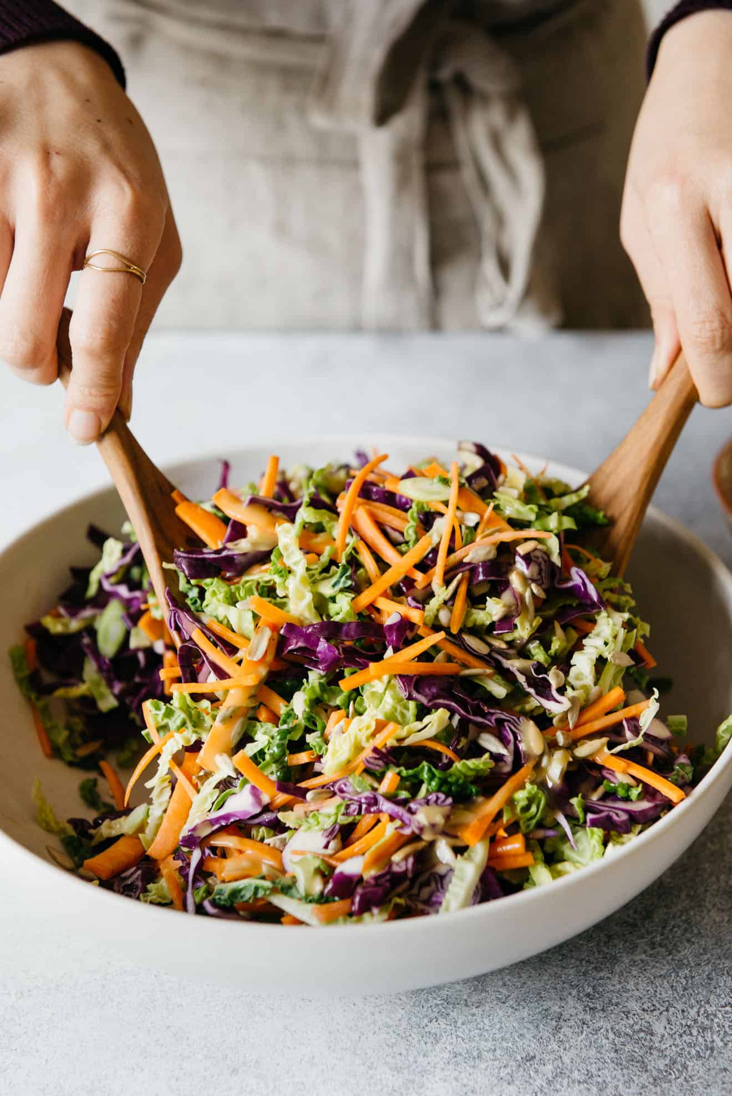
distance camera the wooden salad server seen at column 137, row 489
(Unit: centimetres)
roughly 55.0 centimetres
